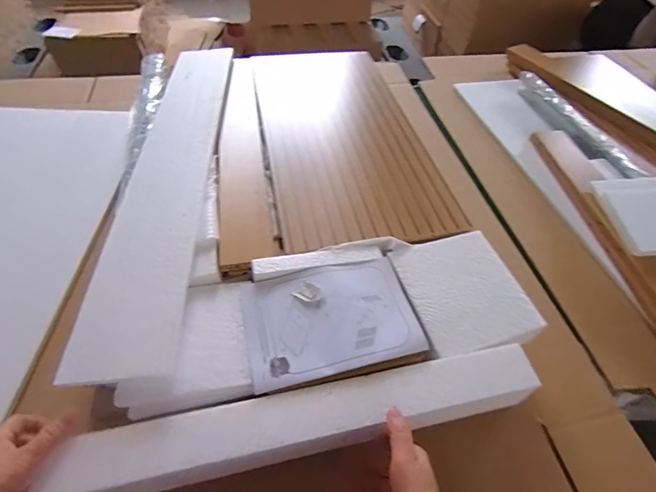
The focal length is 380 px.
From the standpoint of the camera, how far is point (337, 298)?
51.6 cm

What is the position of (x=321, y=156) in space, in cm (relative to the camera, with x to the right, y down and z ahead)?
(-1.2, -17.1, 73.3)

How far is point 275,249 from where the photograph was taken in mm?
595

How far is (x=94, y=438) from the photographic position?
0.417 meters

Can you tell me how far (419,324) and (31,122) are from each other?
1.084 meters

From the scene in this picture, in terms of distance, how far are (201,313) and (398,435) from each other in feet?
0.939

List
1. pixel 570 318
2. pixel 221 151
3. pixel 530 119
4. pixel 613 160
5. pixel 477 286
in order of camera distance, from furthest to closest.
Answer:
pixel 530 119 > pixel 613 160 > pixel 221 151 > pixel 570 318 > pixel 477 286

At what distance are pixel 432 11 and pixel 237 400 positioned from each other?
2.666 metres

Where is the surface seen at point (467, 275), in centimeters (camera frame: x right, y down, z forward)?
(20.4, 4.4, 55.6)

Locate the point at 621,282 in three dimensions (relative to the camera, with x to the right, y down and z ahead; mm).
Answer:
(520, 65, 662)

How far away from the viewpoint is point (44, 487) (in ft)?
1.268

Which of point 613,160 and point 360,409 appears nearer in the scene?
point 360,409

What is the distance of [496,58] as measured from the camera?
123.2cm

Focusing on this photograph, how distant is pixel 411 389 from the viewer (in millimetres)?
451

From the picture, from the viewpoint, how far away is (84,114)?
1.036m

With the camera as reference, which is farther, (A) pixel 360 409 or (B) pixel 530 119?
(B) pixel 530 119

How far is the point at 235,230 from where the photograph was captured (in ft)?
1.972

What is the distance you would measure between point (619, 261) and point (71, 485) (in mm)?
865

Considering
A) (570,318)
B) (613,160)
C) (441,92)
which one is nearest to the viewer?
(570,318)

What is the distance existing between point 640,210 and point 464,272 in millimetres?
423

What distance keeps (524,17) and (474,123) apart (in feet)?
5.203

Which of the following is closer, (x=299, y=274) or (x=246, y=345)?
(x=246, y=345)

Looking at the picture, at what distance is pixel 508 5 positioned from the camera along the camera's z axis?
6.645 feet
